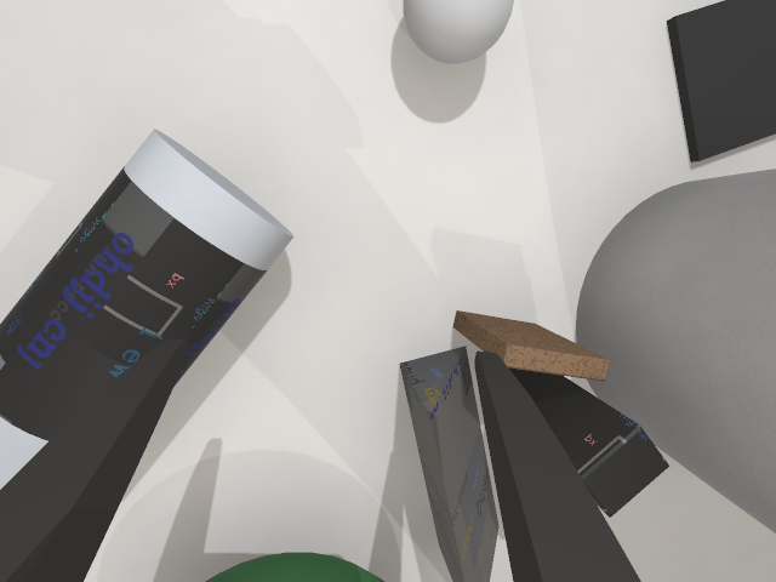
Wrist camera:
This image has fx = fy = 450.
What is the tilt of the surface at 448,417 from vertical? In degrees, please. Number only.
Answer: 31
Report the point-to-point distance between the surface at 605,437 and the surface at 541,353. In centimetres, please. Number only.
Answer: 3.3
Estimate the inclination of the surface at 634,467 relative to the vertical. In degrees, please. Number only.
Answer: 90
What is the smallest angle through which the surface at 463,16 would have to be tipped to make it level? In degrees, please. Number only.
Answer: 36
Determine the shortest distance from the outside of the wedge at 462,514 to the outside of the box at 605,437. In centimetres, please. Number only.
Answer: 0.6
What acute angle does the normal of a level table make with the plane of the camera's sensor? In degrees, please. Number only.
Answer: 76
